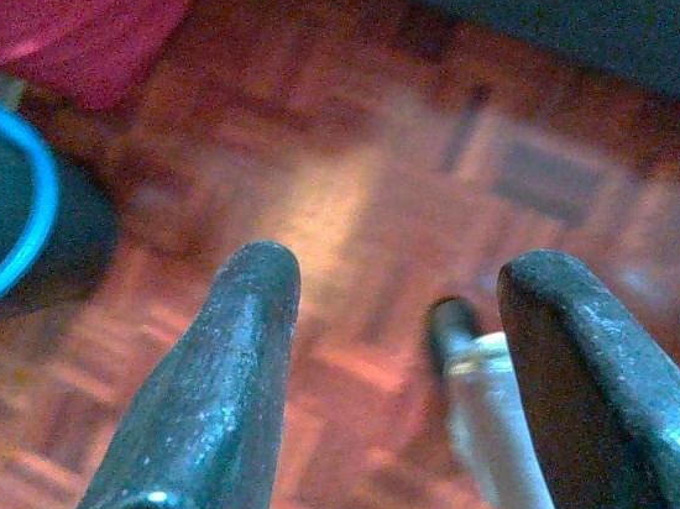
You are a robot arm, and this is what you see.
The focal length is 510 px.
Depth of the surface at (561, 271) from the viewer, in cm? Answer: It's roughly 8.4 cm from the lens.
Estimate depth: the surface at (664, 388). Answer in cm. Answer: I'd estimate 5.9 cm.
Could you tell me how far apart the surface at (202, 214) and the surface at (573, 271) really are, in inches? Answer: About 27.3 in apart.
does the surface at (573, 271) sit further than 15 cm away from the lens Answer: no
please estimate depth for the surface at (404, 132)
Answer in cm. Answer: That's 66.9 cm.
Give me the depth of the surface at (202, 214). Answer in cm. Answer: 73.3 cm or so.
